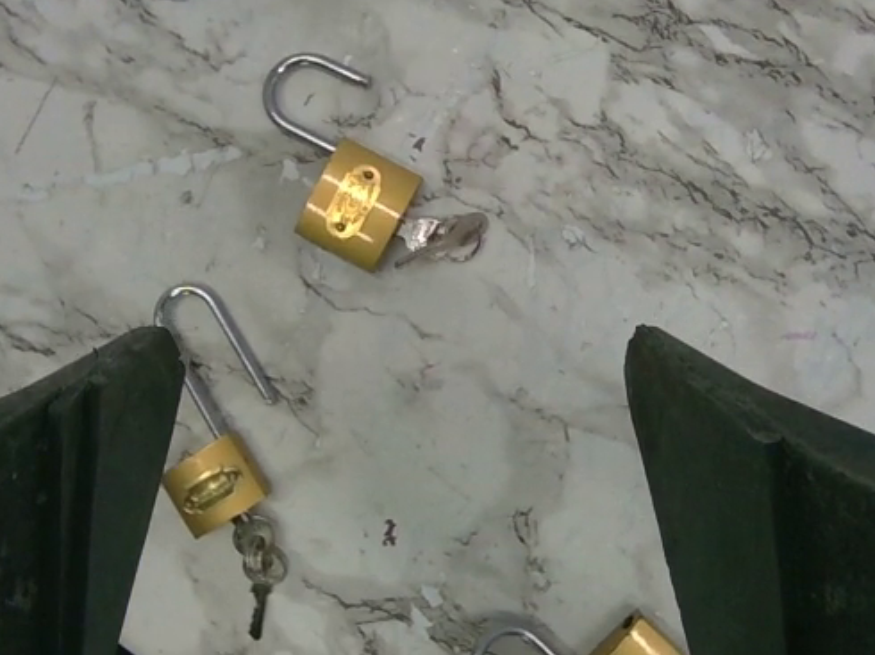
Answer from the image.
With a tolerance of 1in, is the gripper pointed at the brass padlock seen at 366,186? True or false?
False.
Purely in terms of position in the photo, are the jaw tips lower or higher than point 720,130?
Lower.
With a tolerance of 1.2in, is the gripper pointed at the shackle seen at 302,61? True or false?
False.
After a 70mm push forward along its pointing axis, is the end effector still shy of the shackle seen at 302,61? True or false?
True.
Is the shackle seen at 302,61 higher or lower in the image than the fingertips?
Higher.
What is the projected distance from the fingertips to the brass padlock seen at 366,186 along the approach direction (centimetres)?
About 10.0cm.
